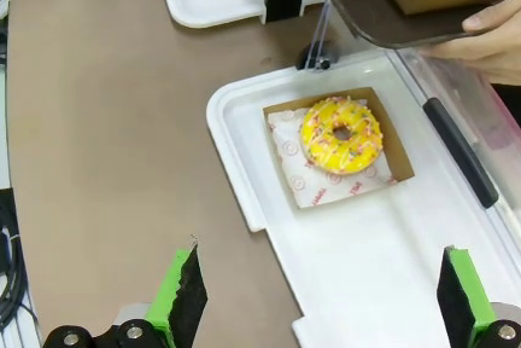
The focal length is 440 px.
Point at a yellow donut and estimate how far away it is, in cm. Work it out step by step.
Pixel: (339, 115)
Edge pixels: (300, 135), (381, 135)
Span in the image = 381 - 300 = 81 px
True span ≈ 9.3 cm
Distance = focal length · true span / span in the image = 440 · 9.3 / 81 = 50.5 cm
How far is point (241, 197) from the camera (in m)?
0.447
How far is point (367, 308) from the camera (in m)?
0.428
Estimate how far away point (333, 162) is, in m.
0.480
